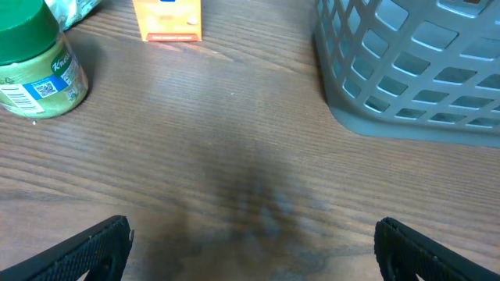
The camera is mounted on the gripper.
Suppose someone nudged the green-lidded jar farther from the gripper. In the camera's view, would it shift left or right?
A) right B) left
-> B
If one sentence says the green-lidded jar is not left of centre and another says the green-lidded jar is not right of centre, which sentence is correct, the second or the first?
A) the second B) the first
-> A
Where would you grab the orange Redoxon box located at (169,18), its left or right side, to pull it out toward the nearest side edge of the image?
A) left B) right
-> A
